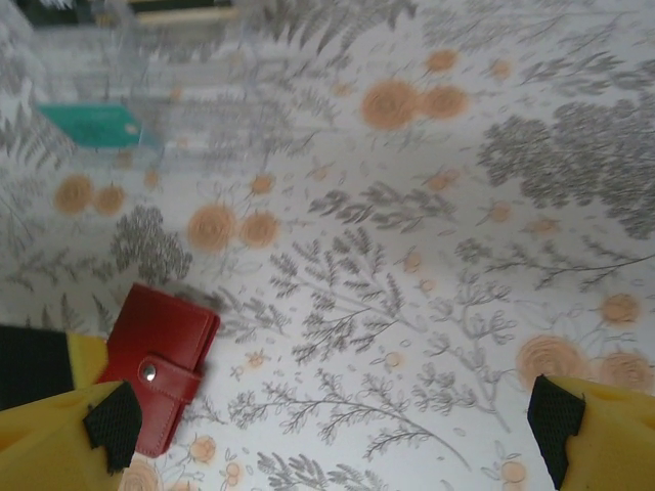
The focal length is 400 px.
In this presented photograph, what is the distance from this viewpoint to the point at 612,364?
0.782 feet

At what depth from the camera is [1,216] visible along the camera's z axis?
372mm

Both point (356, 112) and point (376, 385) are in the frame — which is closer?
point (376, 385)

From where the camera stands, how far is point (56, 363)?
0.194 metres

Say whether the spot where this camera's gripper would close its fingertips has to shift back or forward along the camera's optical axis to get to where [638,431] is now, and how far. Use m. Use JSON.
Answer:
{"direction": "back", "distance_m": 0.029}

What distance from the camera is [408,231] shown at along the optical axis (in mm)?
287

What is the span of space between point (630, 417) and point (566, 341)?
8.04 inches

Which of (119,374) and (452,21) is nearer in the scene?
(119,374)

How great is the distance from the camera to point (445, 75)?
0.315 meters

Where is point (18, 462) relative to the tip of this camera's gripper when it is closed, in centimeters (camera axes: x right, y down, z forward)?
(-4.8, -0.3, -3.4)

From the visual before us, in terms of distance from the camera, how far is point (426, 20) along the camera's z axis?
1.091ft

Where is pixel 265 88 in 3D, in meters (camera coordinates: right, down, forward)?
(-0.057, -0.137, 0.348)

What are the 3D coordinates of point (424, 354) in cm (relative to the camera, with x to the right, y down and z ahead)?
(6.2, 7.2, 26.3)

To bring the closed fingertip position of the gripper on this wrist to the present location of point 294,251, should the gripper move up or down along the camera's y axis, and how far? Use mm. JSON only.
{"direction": "up", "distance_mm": 31}

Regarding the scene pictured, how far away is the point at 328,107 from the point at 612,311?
250mm

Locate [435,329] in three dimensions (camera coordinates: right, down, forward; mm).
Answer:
(70, 56, 265)

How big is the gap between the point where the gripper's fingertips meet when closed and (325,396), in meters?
0.187

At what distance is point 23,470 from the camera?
0.060 metres

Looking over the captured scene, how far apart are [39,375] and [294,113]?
0.251 meters

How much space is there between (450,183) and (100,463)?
265 millimetres

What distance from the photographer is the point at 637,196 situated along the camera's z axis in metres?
0.261

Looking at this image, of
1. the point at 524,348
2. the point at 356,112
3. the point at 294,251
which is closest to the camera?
the point at 524,348

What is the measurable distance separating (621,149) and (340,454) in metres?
0.279

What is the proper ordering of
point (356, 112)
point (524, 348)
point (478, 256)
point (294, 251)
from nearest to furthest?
1. point (524, 348)
2. point (478, 256)
3. point (294, 251)
4. point (356, 112)

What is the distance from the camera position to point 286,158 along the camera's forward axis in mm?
324

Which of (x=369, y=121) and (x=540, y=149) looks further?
(x=369, y=121)

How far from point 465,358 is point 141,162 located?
1.019 feet
